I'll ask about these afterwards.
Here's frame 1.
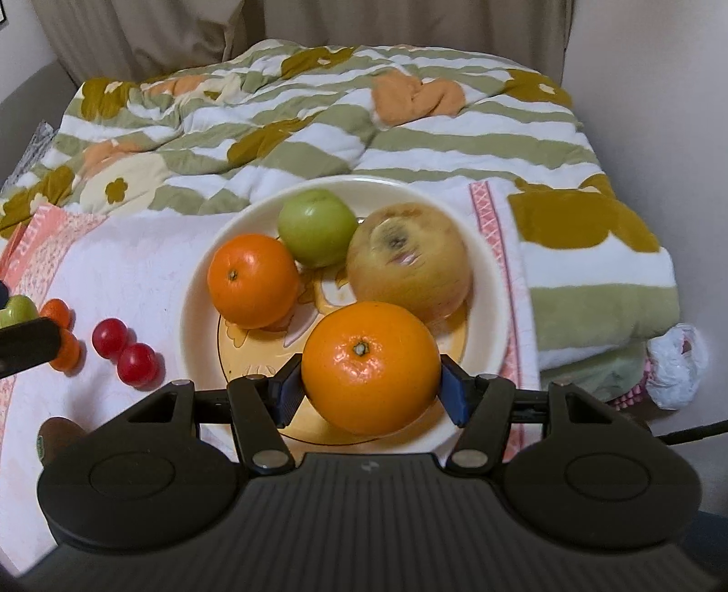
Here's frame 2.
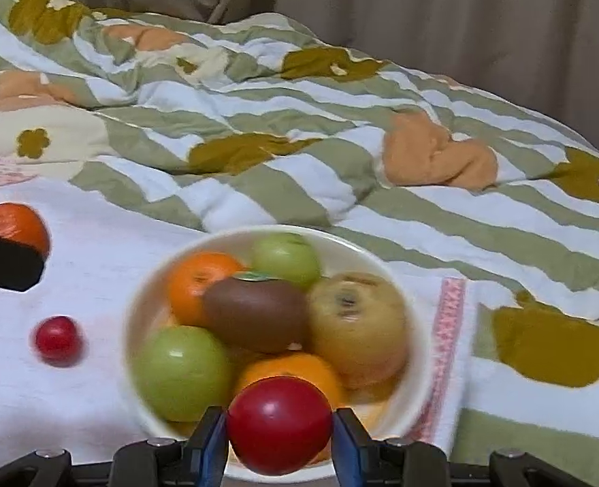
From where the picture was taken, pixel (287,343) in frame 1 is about 206 millimeters away.
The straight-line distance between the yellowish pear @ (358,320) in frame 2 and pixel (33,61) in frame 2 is 1092 millimeters.
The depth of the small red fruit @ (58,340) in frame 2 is 304 millimeters.
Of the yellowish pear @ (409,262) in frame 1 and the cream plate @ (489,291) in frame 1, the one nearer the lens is the yellowish pear.
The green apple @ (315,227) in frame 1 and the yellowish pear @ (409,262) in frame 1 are 68 millimeters apart.
